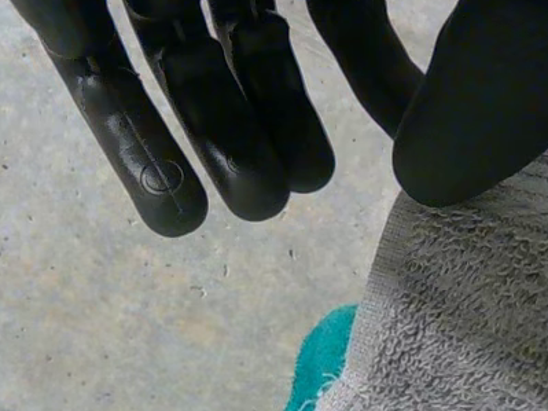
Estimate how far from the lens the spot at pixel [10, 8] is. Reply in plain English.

Around 0.525 meters.

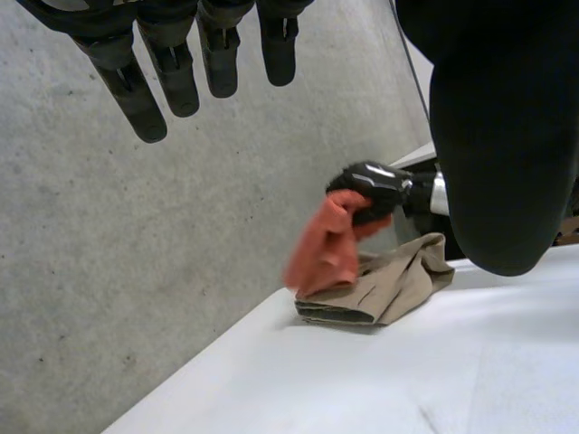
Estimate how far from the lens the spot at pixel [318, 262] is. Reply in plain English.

Around 0.595 meters.

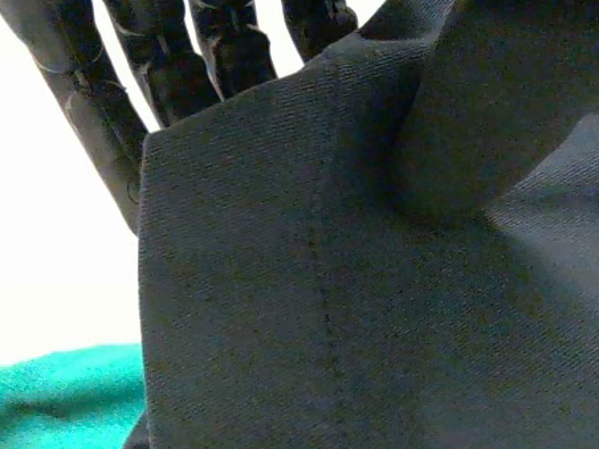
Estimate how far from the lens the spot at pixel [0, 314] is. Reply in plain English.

Around 0.541 meters.

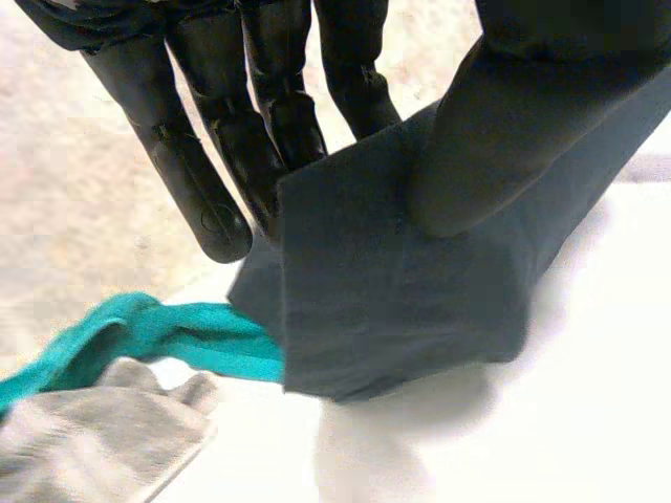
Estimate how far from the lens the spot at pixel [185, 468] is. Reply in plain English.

Around 0.310 meters.

